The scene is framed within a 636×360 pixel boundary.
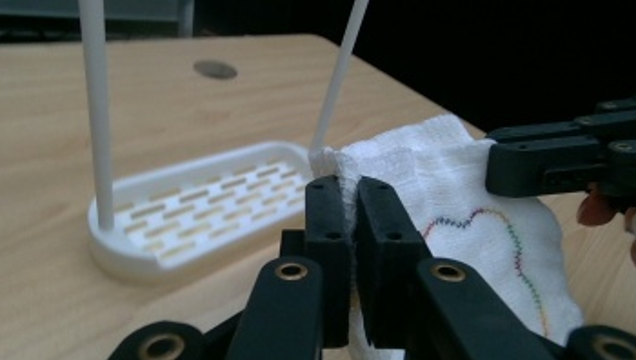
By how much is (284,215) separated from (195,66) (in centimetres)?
25.9

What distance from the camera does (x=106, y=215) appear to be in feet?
0.641

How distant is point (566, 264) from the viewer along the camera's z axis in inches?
13.17

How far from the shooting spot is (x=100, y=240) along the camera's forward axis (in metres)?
0.196

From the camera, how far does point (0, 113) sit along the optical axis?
11.46 inches

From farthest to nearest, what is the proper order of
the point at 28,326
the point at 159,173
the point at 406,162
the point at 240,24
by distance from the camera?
the point at 240,24 → the point at 159,173 → the point at 28,326 → the point at 406,162

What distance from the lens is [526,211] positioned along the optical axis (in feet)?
0.574

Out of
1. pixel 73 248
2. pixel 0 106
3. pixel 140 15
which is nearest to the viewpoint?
pixel 73 248

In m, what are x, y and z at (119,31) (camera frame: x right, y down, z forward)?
(-0.979, -0.729, 1.918)

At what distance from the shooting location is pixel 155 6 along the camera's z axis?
1596 mm

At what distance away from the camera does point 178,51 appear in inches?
18.16

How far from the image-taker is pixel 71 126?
301 millimetres

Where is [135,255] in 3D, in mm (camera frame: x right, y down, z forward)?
(-92, 38, 196)

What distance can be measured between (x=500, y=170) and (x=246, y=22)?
2440 millimetres

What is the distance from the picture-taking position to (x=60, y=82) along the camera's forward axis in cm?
34.5

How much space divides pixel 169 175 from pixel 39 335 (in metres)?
0.112

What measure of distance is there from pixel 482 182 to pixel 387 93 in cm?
38.1

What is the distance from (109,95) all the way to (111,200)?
200mm

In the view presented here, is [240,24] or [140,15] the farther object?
[240,24]

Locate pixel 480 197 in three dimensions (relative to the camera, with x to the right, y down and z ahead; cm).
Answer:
(6.9, 0.7, 16.8)

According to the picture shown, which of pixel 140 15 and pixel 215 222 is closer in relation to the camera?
pixel 215 222

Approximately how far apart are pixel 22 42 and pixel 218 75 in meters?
1.742

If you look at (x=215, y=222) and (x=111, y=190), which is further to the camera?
(x=215, y=222)
